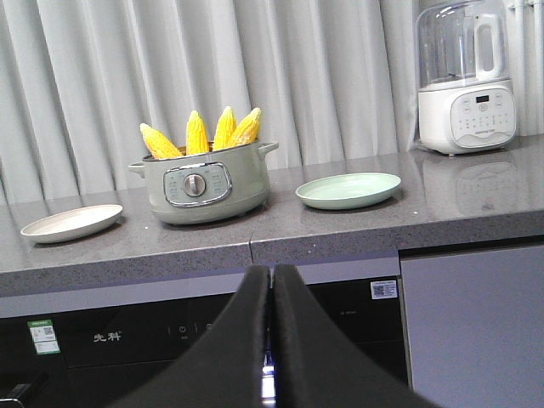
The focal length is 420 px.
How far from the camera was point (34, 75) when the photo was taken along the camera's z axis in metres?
1.291

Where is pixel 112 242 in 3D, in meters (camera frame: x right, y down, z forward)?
(-0.296, 0.095, 0.785)

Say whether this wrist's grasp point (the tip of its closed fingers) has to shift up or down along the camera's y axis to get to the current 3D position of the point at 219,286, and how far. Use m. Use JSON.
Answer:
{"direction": "down", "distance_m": 0.130}

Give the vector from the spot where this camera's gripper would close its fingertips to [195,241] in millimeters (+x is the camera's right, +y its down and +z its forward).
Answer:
(-132, 56, 597)

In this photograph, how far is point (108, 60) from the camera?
4.128 ft

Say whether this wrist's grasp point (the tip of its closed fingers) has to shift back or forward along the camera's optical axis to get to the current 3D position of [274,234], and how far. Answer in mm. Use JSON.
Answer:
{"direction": "forward", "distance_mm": 573}

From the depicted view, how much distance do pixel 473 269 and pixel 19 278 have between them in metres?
0.740

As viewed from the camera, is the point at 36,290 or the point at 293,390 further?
the point at 36,290

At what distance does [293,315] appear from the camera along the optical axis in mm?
88

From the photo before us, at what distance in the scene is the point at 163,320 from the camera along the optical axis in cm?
73.1

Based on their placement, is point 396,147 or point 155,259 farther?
point 396,147

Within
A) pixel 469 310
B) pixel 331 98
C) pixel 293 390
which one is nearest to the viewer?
pixel 293 390

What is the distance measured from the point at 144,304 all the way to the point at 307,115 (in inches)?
29.80

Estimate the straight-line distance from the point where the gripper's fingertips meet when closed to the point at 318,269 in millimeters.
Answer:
578

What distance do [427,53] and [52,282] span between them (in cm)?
103.3

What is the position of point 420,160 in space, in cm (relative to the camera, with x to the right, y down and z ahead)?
(37.7, -7.9, 108.8)

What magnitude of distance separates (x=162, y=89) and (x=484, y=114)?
2.889ft

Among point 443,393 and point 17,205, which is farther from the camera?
point 17,205

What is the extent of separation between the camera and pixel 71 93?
129.4 cm

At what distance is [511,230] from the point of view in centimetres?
63.4

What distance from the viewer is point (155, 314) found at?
730mm

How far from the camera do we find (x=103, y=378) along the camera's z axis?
0.768m

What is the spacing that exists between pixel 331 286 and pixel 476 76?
2.279 ft

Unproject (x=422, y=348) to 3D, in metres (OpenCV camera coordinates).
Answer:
(0.245, 0.259, 0.703)

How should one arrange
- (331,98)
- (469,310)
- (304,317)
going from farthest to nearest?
(331,98), (469,310), (304,317)

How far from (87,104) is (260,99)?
0.535 metres

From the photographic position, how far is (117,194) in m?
1.271
